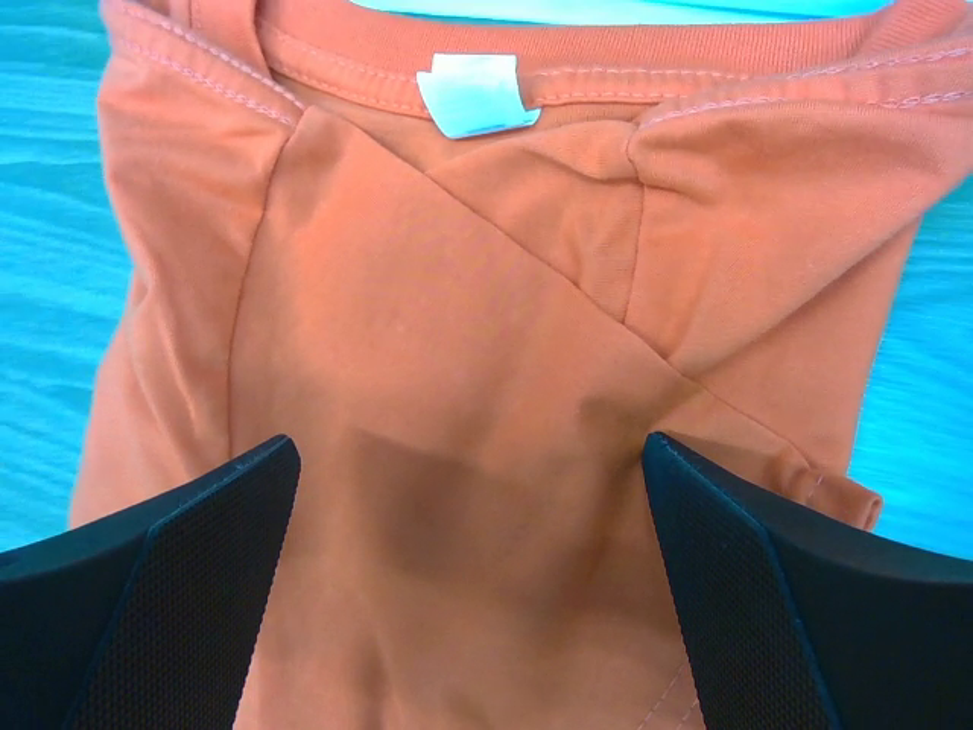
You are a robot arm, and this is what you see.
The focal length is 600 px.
- Am I right that the tag @ (472,92) is wider than 1 centimetre? Yes or no?
- Yes.
- distance from camera to the orange cloth? Answer in a sentence.
- From the viewpoint of this photo, the orange cloth is 15.9 centimetres away.
